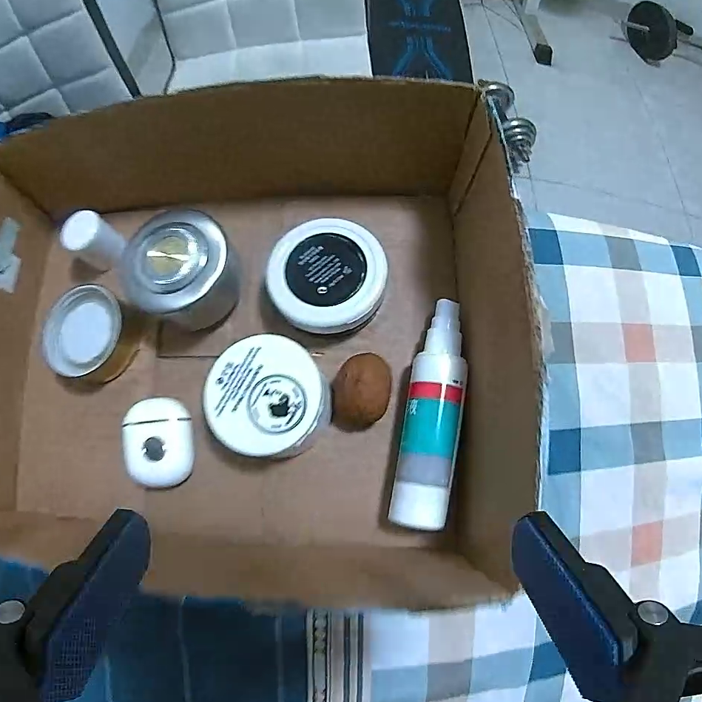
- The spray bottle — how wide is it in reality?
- ~3.2 cm
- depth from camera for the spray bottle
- ~23.8 cm
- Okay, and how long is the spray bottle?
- ~13.0 cm
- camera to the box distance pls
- ~24.2 cm
